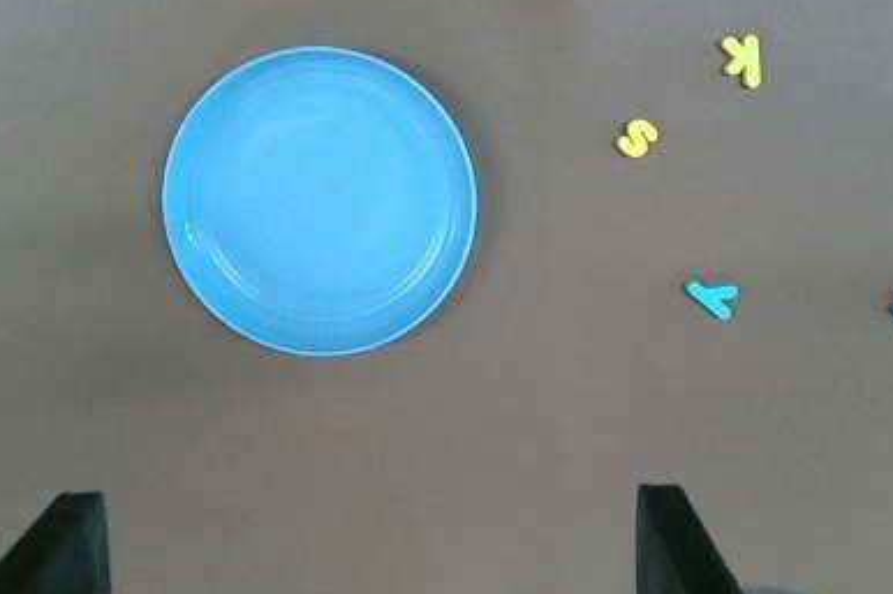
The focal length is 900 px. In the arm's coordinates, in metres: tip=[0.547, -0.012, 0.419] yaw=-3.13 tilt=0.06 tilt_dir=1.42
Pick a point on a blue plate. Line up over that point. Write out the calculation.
Blue plate: pixel (320, 186)
Spot straight below the gripper: (423, 166)
Offset right in the picture ~ -0.066 m
Offset up in the picture ~ -0.011 m
Picture right, in the arm's axes = (cos(yaw), sin(yaw)) = (cos(-3.13), sin(-3.13)) = (-1.000, -0.012)
Picture up, in the arm's axes = (-sin(yaw), cos(yaw)) = (0.012, -1.000)
Move = offset right * picture right + offset up * picture up = -0.066 * (-1.000, -0.012) + (-0.011) * (0.012, -1.000) = (0.066, 0.012) m
Goal = tip + move = (0.547, -0.012) + (0.066, 0.012) = (0.613, 0.000) m
Distance to move = sqrt(0.066**2 + 0.012**2) = 0.067 m
Already lined up (within 0.02 m)? 0.067 >= 0.02, so no
